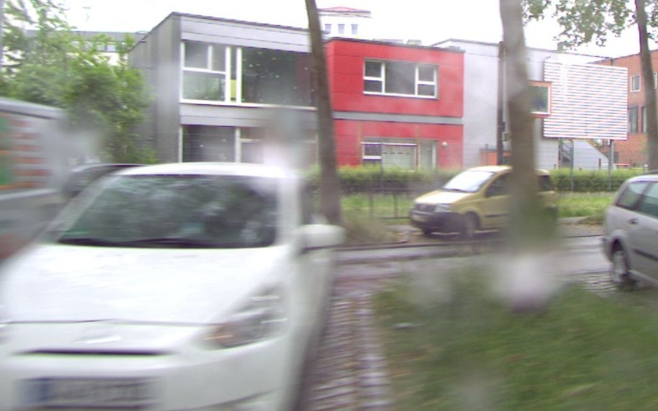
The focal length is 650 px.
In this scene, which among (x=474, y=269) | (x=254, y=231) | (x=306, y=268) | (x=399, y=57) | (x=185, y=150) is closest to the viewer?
(x=306, y=268)

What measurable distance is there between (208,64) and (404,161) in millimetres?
10051

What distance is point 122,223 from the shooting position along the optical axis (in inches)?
189

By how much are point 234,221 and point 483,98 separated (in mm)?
28728

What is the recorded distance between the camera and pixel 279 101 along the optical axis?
1191 inches

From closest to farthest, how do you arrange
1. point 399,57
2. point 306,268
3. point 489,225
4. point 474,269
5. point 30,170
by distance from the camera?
1. point 306,268
2. point 30,170
3. point 474,269
4. point 489,225
5. point 399,57

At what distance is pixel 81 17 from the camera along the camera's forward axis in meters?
34.8

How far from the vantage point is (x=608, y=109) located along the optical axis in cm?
3554

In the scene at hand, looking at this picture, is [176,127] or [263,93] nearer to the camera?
[176,127]

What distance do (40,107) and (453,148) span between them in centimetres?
1897

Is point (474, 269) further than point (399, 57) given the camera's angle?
No

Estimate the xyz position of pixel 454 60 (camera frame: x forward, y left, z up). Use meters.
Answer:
(31.47, -6.23, 6.89)

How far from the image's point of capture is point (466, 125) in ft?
107

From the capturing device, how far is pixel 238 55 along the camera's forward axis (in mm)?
29528

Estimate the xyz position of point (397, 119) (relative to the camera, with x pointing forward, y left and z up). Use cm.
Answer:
(3051, -323, 390)

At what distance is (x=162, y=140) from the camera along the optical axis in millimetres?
28987

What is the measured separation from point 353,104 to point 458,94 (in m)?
5.70

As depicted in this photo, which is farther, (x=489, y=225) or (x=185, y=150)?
(x=185, y=150)

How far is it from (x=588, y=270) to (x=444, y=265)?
442cm

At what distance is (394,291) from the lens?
7544 millimetres

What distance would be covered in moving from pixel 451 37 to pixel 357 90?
20.4 feet

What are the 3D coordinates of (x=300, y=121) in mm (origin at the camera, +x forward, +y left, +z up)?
(30693, 1343, 3809)

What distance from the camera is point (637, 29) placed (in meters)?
17.3
